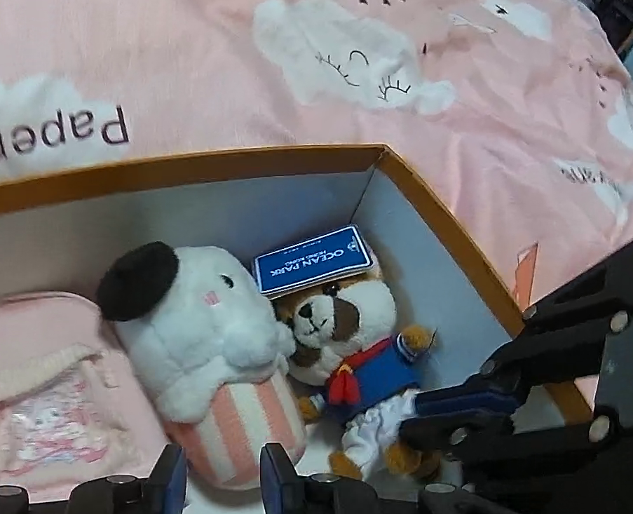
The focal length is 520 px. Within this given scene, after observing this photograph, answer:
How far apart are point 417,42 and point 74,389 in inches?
20.08

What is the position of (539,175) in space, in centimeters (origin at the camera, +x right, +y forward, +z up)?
(18.0, 39.1, 6.9)

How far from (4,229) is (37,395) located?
0.07m

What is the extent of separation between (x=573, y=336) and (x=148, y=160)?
17.6cm

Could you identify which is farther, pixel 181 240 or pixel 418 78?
pixel 418 78

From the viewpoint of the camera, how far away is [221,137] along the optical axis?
1.024 ft

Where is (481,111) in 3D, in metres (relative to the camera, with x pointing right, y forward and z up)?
(0.173, 0.510, 0.152)

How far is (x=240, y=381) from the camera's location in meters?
0.21

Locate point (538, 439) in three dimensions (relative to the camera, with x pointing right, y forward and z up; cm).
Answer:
(7.0, 14.3, -5.2)

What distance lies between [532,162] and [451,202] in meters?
0.10

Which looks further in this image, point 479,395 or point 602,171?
point 602,171

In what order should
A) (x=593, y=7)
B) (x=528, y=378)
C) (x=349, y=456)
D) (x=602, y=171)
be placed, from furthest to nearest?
(x=593, y=7)
(x=602, y=171)
(x=349, y=456)
(x=528, y=378)

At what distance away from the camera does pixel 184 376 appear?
208mm

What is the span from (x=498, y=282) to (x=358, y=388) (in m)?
0.08

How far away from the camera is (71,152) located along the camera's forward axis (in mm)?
277

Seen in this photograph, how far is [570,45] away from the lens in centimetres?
82.6

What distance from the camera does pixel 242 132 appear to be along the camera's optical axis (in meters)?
0.32

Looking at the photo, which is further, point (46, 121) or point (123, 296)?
point (46, 121)

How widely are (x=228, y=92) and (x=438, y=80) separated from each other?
300 millimetres

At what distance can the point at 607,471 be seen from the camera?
11.5 centimetres

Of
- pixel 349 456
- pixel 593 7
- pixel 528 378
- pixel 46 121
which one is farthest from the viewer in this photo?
pixel 593 7

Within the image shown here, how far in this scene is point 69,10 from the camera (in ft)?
0.99

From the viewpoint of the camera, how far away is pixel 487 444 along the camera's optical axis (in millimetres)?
161
